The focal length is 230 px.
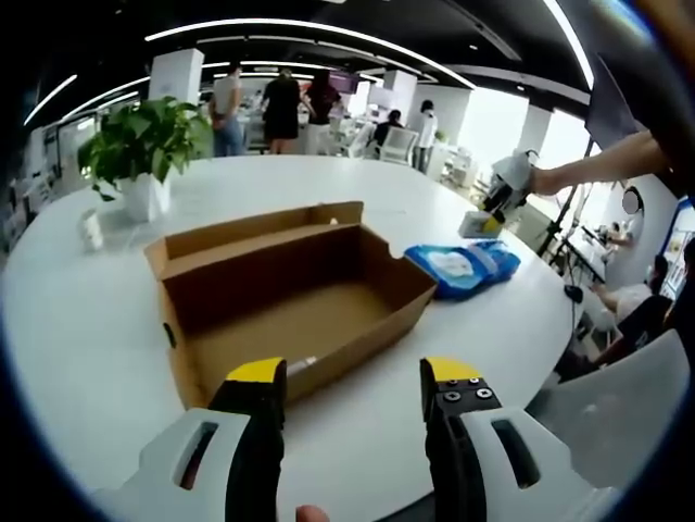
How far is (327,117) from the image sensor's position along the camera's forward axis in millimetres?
2448

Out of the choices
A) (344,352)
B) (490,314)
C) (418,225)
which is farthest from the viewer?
(418,225)

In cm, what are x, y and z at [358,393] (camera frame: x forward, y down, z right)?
(22.7, 15.0, 0.4)

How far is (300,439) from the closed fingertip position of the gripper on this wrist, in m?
0.147

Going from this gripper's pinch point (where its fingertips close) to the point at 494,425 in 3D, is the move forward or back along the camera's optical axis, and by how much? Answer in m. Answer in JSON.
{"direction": "back", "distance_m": 0.075}

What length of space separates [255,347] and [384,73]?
7.068 metres

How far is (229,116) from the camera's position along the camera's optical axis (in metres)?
1.922

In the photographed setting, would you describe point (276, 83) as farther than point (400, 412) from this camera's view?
Yes

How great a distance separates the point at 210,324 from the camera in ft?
0.806

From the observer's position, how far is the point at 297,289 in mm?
330

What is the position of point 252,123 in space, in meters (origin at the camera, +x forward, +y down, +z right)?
(2.434, -1.797, -1.367)

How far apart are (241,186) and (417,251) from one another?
53.4 cm

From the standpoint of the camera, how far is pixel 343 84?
8.386 feet

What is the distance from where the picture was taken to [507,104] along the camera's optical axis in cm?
344.8

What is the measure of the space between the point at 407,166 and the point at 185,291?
1.247 m

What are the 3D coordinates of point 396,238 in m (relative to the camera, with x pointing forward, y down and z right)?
(0.515, -0.046, 0.094)

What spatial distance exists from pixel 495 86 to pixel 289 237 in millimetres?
6127

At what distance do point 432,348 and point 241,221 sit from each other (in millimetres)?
371

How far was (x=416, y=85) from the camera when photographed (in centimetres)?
513.4

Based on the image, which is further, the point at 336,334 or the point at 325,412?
the point at 336,334

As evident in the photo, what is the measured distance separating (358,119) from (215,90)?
237.7 centimetres

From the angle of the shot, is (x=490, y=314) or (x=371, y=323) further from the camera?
(x=490, y=314)

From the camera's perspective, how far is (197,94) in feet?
10.685

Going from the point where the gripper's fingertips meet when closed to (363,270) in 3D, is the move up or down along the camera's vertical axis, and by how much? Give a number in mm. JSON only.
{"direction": "up", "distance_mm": 33}

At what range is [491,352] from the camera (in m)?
0.293

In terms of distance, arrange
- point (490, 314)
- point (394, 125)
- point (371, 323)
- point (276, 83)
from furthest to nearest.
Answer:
1. point (394, 125)
2. point (276, 83)
3. point (490, 314)
4. point (371, 323)

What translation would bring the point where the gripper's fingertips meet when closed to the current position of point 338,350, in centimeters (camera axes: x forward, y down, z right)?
(5.6, 2.6, -1.2)
